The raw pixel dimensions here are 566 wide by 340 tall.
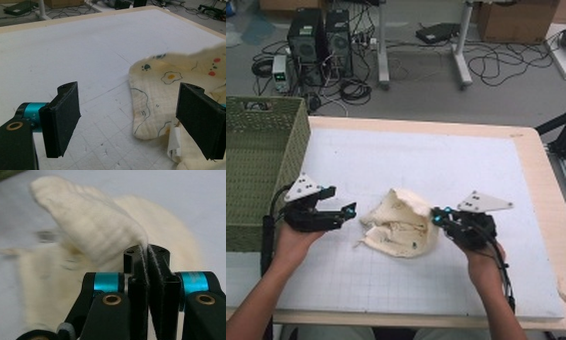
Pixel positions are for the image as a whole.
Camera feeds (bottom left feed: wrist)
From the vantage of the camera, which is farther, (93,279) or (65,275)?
(65,275)

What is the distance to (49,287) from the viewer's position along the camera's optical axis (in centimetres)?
20.0

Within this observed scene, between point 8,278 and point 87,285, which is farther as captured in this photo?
point 8,278

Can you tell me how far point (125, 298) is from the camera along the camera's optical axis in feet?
0.23

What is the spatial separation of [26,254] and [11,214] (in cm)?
8.4

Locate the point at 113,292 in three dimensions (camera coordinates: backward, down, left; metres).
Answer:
(-0.074, 0.012, 0.000)

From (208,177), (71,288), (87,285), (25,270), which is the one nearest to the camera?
(87,285)

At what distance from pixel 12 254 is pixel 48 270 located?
0.05 meters

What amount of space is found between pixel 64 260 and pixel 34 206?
11.7 cm

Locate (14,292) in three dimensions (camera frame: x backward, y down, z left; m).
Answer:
(-0.202, 0.033, 0.088)

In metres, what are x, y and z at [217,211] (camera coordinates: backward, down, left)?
(-0.258, -0.052, -0.124)

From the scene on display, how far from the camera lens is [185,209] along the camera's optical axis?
0.872 feet

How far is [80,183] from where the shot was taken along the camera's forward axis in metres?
0.32

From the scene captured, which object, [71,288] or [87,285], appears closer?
[87,285]

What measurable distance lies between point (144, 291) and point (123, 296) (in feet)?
0.03

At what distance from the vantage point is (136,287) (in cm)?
7.8

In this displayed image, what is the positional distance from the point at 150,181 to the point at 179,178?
1.66 inches

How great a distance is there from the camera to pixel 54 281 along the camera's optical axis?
0.667ft

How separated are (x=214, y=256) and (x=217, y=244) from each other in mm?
18

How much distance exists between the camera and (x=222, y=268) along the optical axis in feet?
0.66

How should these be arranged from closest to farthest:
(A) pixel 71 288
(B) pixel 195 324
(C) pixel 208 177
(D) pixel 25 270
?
(B) pixel 195 324 → (A) pixel 71 288 → (D) pixel 25 270 → (C) pixel 208 177

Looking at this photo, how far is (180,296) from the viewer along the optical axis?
77mm

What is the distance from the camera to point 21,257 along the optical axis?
23.0 centimetres
